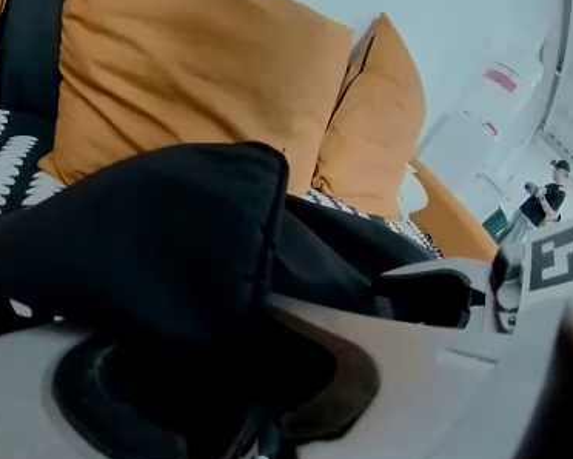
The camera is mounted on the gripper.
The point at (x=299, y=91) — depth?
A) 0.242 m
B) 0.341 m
B
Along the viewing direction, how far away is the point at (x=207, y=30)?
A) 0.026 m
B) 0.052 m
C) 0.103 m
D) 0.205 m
D
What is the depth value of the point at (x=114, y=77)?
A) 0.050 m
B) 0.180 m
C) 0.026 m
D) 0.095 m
B
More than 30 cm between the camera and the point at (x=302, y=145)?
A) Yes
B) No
A
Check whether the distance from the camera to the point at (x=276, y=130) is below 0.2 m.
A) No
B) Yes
A
